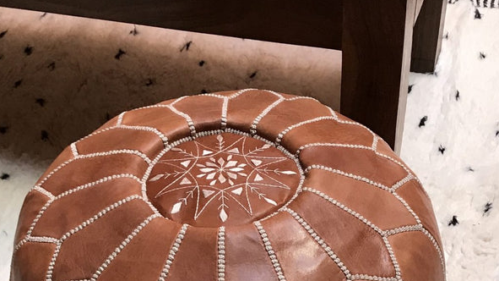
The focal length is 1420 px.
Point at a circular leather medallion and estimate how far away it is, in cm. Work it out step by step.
Pixel: (223, 179)
Opposite edges: (146, 184), (302, 173)
Size in pixels = sqrt((302 - 146)^2 + (184 - 173)^2) = 156 px
Physical size ≈ 19.0 cm
Distance from the camera = focal length * physical size / size in pixels = 1420 * 19.0 / 156 = 172.9 cm
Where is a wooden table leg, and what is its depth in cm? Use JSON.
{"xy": [376, 58], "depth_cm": 197.5}
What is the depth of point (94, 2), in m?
2.05
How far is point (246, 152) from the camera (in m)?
1.76
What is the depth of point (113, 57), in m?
2.49
